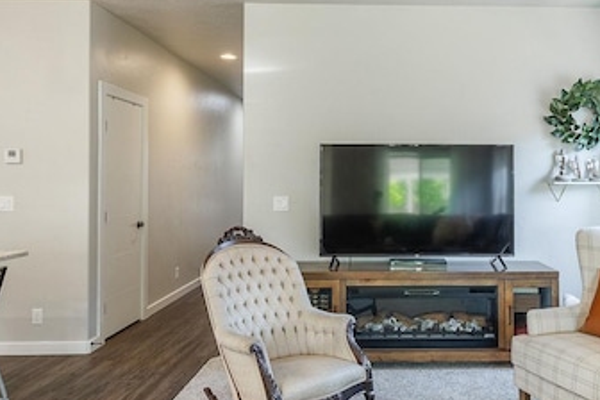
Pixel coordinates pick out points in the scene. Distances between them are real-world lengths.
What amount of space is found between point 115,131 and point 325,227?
209 cm

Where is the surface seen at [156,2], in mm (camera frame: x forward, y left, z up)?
(4165, 1067, 1518)

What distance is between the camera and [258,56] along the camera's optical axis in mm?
4076

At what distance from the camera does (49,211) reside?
430 cm

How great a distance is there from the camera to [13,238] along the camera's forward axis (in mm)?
4327

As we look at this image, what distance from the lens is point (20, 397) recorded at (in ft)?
11.6

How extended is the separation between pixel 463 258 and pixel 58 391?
2837 millimetres

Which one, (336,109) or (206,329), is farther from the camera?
(206,329)

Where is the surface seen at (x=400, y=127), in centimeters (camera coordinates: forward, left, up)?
(395, -79, 56)

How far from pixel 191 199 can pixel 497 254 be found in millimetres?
3860

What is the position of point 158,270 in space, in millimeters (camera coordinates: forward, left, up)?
(5556, 1371, -694)

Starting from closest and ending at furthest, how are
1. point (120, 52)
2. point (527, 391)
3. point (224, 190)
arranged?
point (527, 391), point (120, 52), point (224, 190)

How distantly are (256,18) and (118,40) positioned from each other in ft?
4.40

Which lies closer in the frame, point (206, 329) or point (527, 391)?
point (527, 391)

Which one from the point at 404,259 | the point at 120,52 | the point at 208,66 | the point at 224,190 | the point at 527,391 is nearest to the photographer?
the point at 527,391

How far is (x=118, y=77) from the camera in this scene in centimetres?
472

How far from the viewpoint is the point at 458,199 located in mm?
3637

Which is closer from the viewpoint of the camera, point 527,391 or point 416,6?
point 527,391

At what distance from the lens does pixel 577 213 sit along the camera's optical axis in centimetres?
380

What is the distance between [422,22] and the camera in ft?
12.8

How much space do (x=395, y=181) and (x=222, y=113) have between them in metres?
4.22

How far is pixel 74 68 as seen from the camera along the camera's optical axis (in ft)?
13.9

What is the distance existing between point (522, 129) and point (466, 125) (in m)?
0.44
